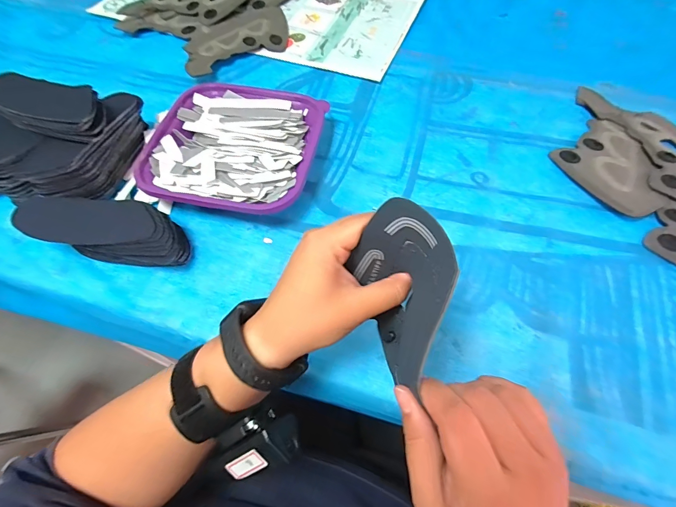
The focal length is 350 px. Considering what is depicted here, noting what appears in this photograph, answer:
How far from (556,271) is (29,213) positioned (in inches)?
20.91

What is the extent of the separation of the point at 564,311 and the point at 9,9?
107.6 centimetres

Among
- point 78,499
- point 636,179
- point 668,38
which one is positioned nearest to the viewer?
point 78,499

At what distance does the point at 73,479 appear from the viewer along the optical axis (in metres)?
0.242

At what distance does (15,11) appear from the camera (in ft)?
2.241

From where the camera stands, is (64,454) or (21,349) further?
(21,349)

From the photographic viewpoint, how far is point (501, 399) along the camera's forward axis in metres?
0.180

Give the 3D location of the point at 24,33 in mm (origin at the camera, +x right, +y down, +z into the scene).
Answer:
(-559, -393, 628)

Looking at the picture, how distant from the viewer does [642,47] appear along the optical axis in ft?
1.891

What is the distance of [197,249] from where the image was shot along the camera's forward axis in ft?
1.222

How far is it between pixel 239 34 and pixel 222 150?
0.291 metres

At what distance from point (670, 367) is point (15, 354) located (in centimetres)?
158.1

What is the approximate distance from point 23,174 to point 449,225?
45.8cm

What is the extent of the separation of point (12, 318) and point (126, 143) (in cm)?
107.9

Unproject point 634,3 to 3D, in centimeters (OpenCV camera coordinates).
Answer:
(54.0, -45.6, 64.1)

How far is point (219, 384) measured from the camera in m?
0.235

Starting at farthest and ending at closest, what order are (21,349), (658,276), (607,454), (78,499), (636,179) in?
(21,349), (636,179), (658,276), (607,454), (78,499)

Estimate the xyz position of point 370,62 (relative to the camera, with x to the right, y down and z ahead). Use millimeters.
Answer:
(51, -296, 545)

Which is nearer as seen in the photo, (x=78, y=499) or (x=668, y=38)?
(x=78, y=499)

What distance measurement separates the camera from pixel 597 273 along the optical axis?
357 mm

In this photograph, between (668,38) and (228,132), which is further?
(668,38)

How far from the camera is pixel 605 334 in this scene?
12.76 inches

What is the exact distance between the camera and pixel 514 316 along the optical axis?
33.3cm
